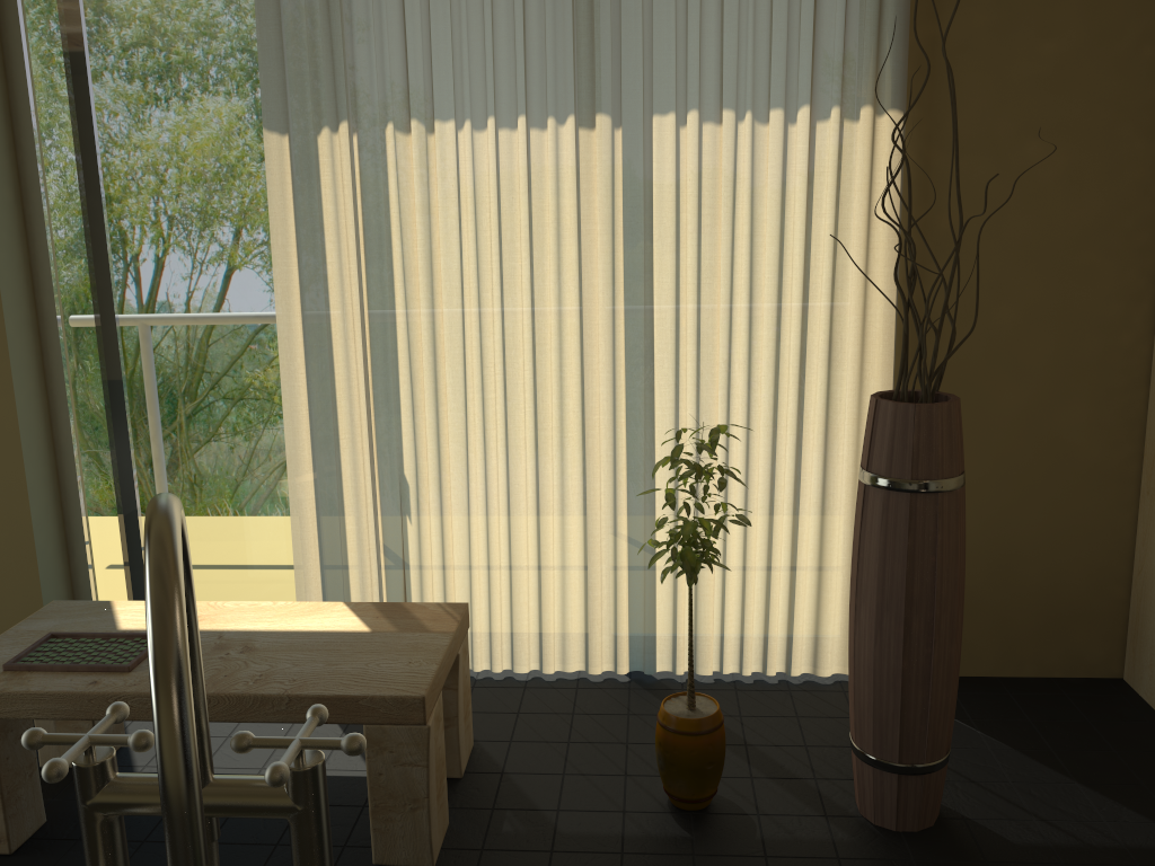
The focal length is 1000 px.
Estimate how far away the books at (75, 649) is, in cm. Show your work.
Edge pixels: (11, 658), (146, 657)
True size ≈ 31.1 cm
Apparent size = √((146 − 11)² + (658 − 657)²) = 135 px
Depth = focal length × true size / apparent size = 1000 × 31.1 / 135 = 230.4 cm
